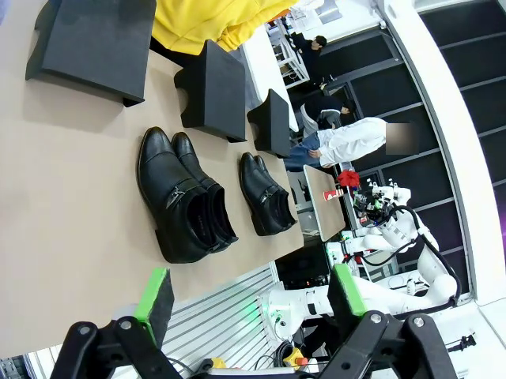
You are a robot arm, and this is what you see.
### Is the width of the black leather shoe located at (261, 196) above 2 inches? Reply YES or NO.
YES.

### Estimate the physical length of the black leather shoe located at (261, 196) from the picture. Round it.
10 inches.

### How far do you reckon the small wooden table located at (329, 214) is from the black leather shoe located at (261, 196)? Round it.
67 inches.

